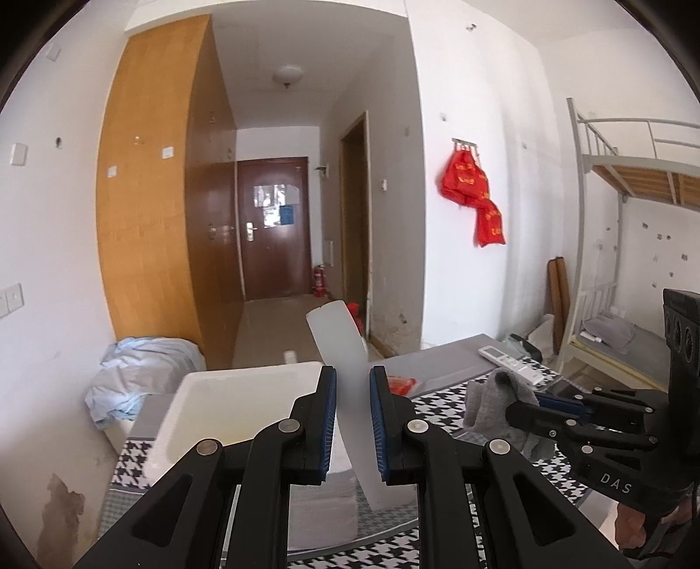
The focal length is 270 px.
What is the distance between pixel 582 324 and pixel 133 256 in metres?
2.64

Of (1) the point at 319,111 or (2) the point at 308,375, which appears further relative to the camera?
(1) the point at 319,111

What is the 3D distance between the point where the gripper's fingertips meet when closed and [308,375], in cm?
19.7

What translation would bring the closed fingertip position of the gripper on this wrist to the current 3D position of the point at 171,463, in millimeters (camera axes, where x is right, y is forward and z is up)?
(-149, 25, -97)

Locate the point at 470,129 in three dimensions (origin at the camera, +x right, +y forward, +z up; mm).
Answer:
(755, 1327, 1116)

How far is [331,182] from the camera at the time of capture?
308.3 centimetres

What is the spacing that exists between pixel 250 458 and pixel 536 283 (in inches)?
95.91

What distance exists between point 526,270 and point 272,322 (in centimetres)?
261.0

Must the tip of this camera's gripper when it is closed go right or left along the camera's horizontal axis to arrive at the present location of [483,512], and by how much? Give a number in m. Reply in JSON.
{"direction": "right", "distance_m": 0.036}

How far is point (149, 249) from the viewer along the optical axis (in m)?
1.09

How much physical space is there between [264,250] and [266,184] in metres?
0.96

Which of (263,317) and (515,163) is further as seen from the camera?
(263,317)

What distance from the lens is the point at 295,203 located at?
11.912 ft

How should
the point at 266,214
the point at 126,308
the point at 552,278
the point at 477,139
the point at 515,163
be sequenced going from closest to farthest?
1. the point at 126,308
2. the point at 477,139
3. the point at 515,163
4. the point at 552,278
5. the point at 266,214

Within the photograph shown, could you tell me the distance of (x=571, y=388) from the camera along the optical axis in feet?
1.39

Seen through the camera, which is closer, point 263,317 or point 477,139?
point 477,139

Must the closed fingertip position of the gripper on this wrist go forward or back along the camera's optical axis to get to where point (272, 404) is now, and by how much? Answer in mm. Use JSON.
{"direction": "forward", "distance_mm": 184}

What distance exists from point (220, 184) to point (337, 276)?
1743 millimetres

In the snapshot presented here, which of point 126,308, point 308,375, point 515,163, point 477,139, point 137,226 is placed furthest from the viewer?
point 515,163

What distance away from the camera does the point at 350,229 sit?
9.296ft

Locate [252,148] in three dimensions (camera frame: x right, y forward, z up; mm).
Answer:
(-1430, 3189, 2235)

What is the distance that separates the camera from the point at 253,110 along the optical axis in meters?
2.50

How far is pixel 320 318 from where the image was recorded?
0.14 m

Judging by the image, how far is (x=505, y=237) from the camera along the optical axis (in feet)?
5.38

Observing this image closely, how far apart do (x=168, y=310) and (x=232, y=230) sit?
6.882 feet

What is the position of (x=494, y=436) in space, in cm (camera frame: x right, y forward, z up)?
(9.7, 15.0, -9.0)

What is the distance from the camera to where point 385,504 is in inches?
3.98
